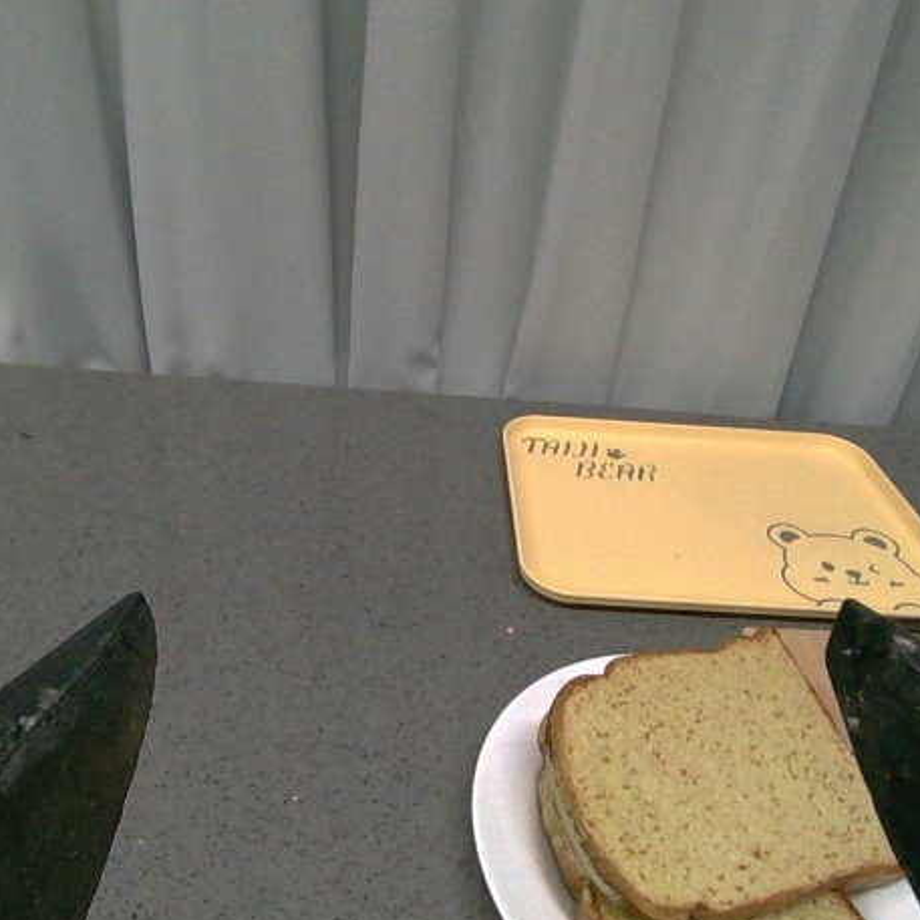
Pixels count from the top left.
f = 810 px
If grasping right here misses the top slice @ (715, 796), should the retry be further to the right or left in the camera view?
right
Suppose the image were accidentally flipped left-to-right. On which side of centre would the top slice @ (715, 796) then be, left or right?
left
